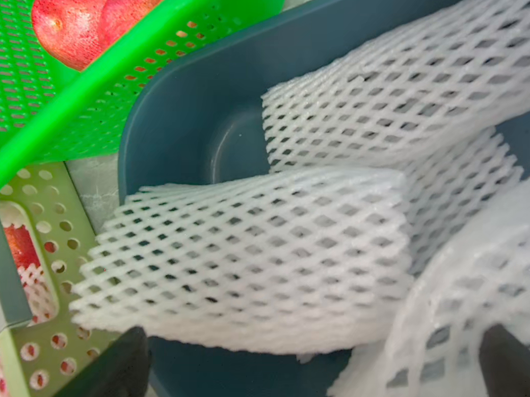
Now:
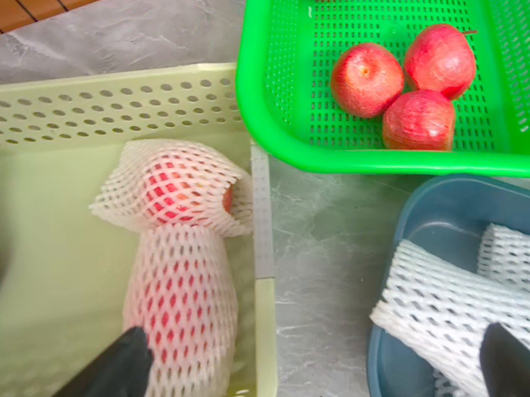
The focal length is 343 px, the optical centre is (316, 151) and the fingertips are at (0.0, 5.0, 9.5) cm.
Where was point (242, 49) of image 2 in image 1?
out of view
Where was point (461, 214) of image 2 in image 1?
[243, 97]
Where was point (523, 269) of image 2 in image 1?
[293, 128]
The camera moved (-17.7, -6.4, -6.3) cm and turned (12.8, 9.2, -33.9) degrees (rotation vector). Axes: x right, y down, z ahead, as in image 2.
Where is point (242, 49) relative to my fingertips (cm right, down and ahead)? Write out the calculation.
Same point in image 1: out of view, so can't triangulate
Depth ≈ 23.9 cm
Right of the camera ≈ -5.1 cm
Down from the camera ≈ -6.6 cm
From the fingertips = (right, down, depth) - fingertips = (-5.1, -6.6, 23.9) - (0.0, 5.0, 9.5) = (-5.1, -11.6, 14.4) cm
Would closing now pinch that exact spot? no
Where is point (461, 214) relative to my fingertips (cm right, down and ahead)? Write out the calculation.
Same point in image 1: (243, 97)
Lens distortion: small
Without the rotation = (243, 97) rotated by (-12.8, -9.2, 33.9) degrees = (210, 121)
Disparity in x = 210 - 461 = -251 px
Pixels from centre = 210 - 316 = -106 px
Depth = (focal length · move right - pixels from centre · move ahead) / disparity = (343 · (-17.7) - (-106) · (-6.3)) / (-251) = (-6071.1 - 667.8) / (-251) = -6738.9 / (-251) = 26.8 cm
Right of the camera ≈ 11.4 cm
Down from the camera ≈ 4.6 cm
From the fingertips = (right, down, depth) - fingertips = (11.4, 4.6, 26.8) - (0.0, 5.0, 9.5) = (11.4, -0.4, 17.3) cm
Would closing now pinch that exact spot? no
